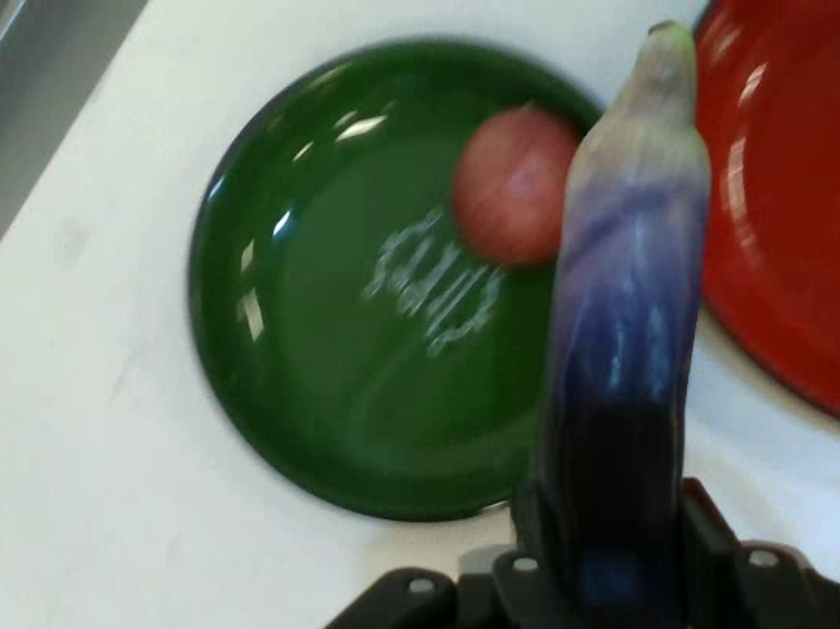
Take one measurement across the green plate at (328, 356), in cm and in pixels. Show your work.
Real span ≈ 21.8 cm
Edge pixels: (331, 503), (422, 39)
Span in pixels = √((422 - 331)² + (503 - 39)²) = 473 px
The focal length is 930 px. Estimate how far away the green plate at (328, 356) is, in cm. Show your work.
Depth = focal length × real span / span in pixels = 930 × 21.8 / 473 = 42.9 cm
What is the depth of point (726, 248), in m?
0.402
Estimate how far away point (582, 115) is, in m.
0.405
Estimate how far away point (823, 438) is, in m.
0.395
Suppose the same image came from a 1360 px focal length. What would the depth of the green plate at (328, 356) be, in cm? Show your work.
Depth = focal length × real span / span in pixels = 1360 × 21.8 / 473 = 62.7 cm
